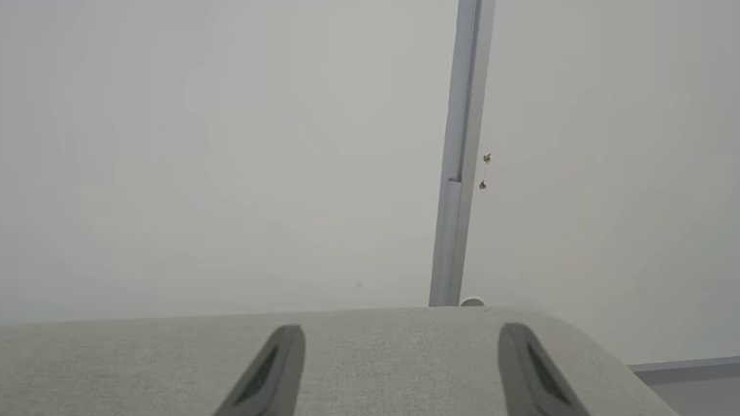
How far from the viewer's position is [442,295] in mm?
694

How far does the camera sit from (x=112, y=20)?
503 millimetres

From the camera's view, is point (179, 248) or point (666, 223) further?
point (666, 223)

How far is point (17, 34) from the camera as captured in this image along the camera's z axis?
19.25 inches

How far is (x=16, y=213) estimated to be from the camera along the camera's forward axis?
0.54 m

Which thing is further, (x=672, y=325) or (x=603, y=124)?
(x=672, y=325)

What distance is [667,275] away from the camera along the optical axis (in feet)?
2.56

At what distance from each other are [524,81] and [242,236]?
0.41 metres

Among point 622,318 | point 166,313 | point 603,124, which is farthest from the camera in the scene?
point 622,318

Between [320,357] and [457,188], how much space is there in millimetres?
349

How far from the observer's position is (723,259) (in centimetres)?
79.0

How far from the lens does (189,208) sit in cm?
57.2

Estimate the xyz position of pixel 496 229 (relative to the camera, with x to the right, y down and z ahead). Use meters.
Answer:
(0.186, 0.033, 0.701)

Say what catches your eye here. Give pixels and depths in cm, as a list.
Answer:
- white wall [110, 102]: 52.3 cm

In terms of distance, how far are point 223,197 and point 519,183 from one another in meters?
0.40

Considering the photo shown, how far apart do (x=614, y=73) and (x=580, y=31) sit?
0.08 meters

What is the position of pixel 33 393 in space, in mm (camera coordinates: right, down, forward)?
(-226, 124, 315)

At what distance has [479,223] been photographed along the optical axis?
69.6cm
